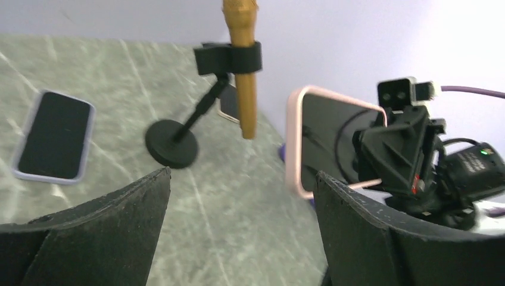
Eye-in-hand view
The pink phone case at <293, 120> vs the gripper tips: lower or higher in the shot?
higher

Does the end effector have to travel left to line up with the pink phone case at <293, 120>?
no

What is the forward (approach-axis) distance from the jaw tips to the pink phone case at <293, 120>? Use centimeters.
approx. 3.2 centimeters

